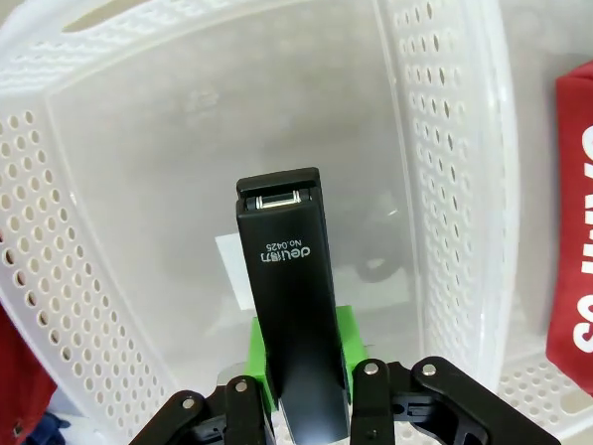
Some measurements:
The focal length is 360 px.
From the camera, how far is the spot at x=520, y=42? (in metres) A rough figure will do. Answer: Roughly 0.14 m
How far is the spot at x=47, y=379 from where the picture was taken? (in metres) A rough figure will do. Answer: Roughly 0.30 m
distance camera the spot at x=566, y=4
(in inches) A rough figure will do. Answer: Roughly 5 in
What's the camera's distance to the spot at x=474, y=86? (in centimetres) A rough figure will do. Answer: Roughly 10 cm
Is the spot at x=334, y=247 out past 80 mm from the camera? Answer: Yes
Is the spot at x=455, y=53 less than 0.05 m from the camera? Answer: No
